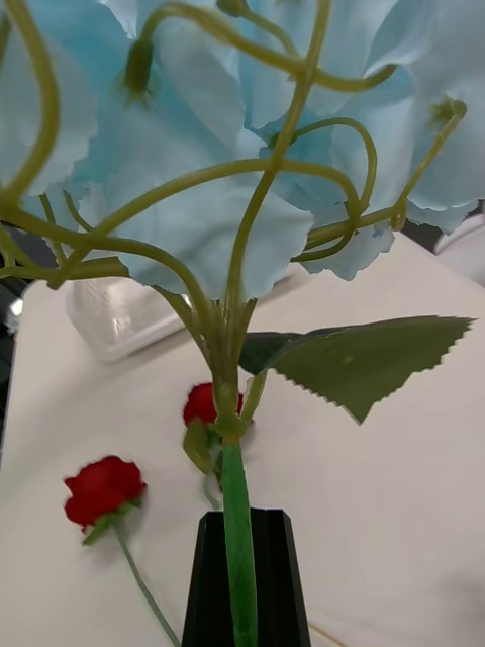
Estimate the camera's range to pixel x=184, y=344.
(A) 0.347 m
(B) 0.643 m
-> B
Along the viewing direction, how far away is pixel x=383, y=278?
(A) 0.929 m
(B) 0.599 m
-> B
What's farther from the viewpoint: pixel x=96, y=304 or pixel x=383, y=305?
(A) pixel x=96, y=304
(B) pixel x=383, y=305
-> A
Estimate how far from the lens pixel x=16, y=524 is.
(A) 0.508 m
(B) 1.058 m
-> A
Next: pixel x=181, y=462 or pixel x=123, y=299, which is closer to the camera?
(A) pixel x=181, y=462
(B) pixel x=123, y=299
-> A
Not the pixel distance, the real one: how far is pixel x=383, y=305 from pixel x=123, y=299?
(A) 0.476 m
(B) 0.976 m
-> A
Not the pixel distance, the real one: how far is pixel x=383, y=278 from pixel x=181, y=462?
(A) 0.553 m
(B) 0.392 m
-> B
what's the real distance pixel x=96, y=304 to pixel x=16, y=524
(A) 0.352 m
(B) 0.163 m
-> A
